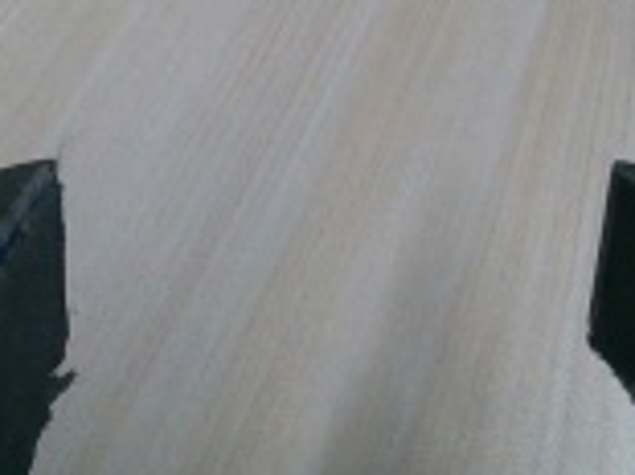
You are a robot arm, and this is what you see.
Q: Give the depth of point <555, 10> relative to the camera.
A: 19.1 centimeters
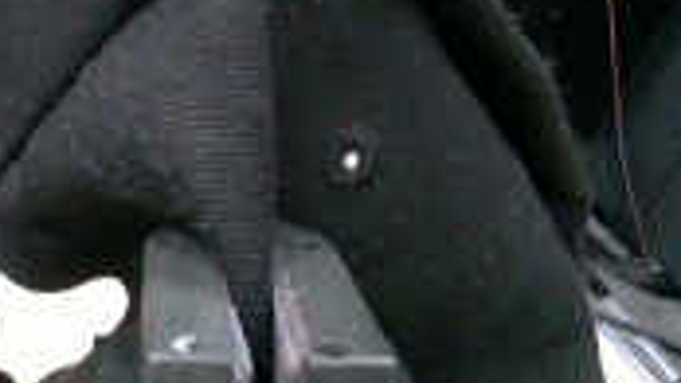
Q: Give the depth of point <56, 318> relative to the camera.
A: 50.0 centimeters
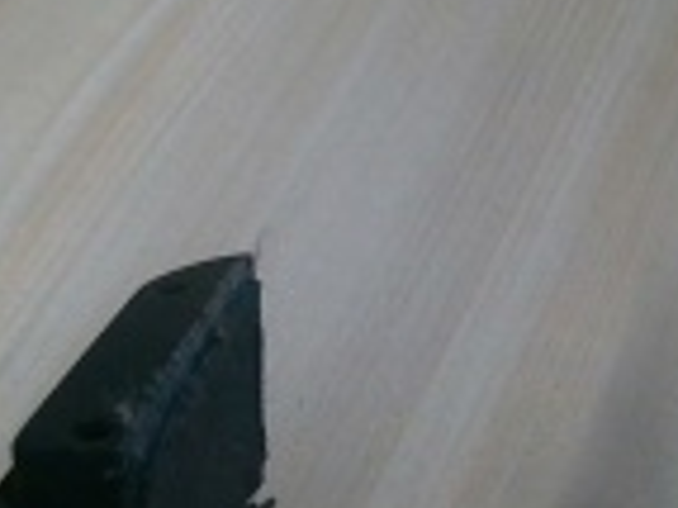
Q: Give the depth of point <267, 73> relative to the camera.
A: 19.5 centimeters
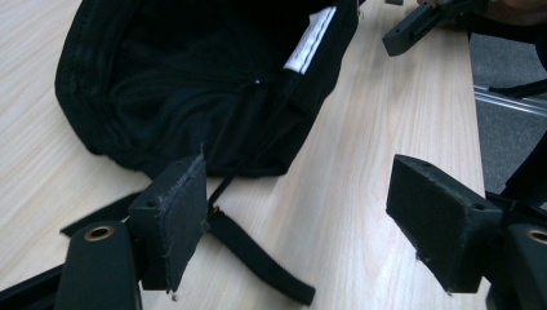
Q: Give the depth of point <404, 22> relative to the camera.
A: 21.5 centimeters
